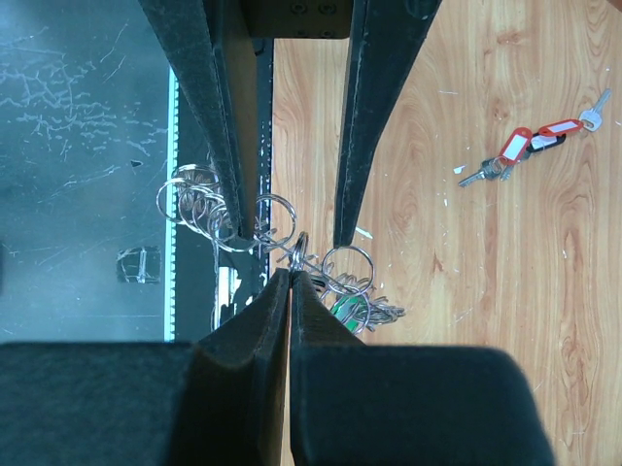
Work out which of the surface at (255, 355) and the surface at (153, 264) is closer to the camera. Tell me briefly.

The surface at (255, 355) is in front.

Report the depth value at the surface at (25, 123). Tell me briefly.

It's roughly 48.1 centimetres from the lens.

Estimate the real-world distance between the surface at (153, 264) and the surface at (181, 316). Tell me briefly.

I get 7.5 centimetres.

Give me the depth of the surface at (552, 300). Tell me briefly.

The depth is 44.6 centimetres.

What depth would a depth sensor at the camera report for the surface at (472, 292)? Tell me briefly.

The surface at (472, 292) sits about 45.2 centimetres away.

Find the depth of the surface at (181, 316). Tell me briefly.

Depth: 47.2 centimetres.

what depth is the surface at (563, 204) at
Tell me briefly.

About 44.5 centimetres.

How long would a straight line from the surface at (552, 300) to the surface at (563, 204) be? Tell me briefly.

roughly 11.5 centimetres

